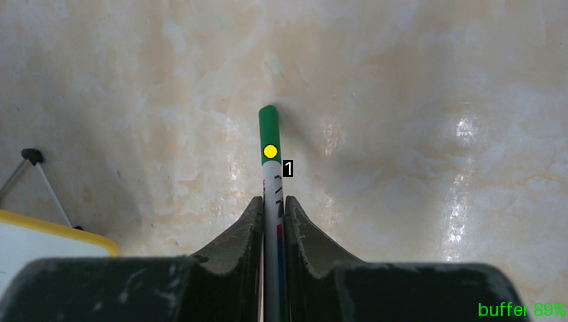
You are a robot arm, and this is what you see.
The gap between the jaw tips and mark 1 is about 2.9 cm.
